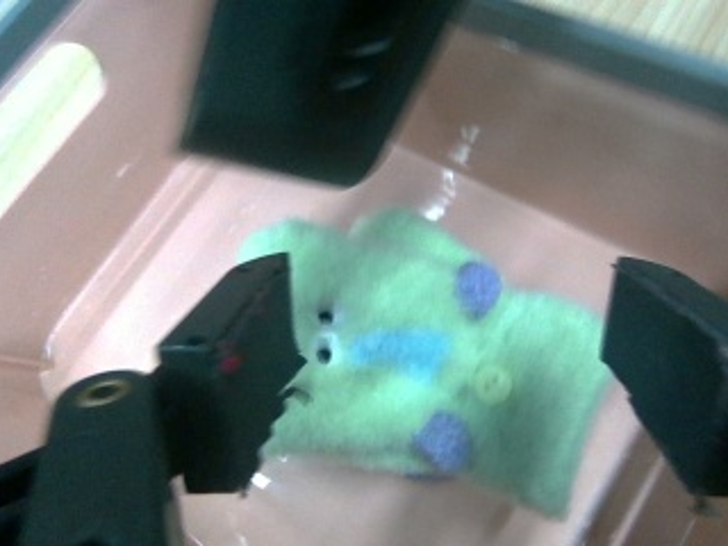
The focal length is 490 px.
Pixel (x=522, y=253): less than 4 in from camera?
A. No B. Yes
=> A
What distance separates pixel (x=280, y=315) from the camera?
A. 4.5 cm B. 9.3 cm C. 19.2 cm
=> B
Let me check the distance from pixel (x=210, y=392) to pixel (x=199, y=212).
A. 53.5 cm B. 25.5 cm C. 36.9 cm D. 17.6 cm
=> D
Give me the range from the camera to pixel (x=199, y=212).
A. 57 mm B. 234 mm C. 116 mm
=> B
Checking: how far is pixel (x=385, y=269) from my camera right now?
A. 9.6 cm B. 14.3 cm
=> B
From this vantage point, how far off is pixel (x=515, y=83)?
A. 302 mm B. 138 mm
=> B
